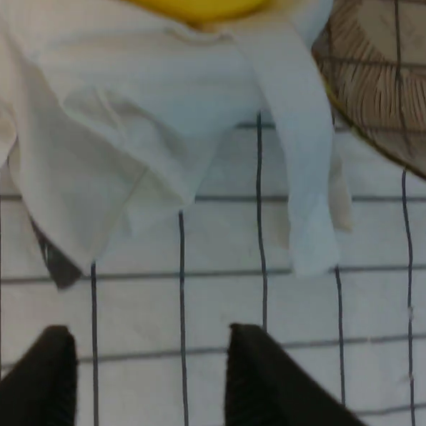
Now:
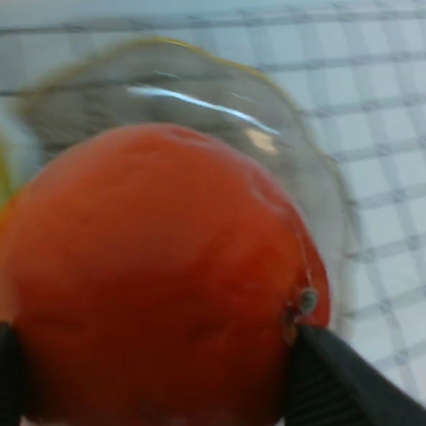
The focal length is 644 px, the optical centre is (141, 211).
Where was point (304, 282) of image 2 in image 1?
moved
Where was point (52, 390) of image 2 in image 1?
moved
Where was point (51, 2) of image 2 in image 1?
out of view
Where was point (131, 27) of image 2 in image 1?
out of view
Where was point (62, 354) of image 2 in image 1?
moved
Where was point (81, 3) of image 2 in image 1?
out of view
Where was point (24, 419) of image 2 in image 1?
on the gripper
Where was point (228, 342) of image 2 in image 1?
moved
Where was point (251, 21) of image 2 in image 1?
out of view
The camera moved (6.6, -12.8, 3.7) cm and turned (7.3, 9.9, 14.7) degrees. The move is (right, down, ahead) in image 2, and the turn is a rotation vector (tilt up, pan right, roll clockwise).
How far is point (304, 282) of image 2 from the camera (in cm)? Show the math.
In image 1: it moved, so can't triangulate
Depth by eye: about 11.4 cm
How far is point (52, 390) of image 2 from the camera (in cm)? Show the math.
In image 1: it moved, so can't triangulate
Depth by eye: about 10.9 cm
